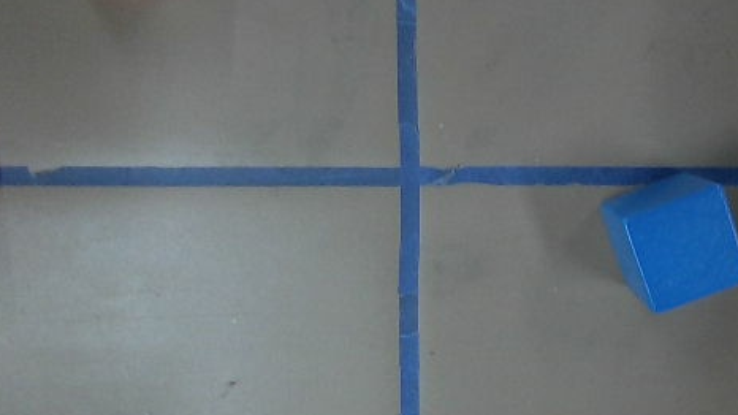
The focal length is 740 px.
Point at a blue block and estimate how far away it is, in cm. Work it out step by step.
Location: (672, 233)
Edge pixels: (655, 183), (697, 299)
Apparent span = sqrt((697 - 655)^2 + (299 - 183)^2) = 123 px
Physical span ≈ 6.2 cm
Depth = focal length * physical span / apparent span = 740 * 6.2 / 123 = 37.3 cm
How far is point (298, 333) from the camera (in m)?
0.389
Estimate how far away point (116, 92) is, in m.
0.366
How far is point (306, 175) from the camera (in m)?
0.377
